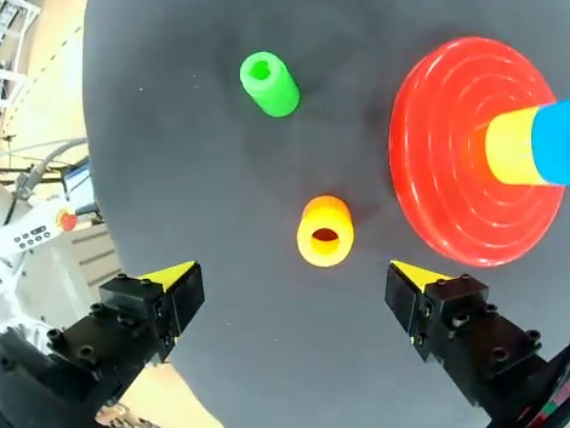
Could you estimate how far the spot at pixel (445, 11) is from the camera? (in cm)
12.2 centimetres
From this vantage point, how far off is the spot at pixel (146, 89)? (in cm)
18.0 centimetres
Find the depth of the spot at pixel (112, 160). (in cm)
19.9 centimetres
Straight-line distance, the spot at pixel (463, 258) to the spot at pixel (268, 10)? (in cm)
22.8 centimetres
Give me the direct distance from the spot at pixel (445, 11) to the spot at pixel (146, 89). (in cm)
26.0 centimetres
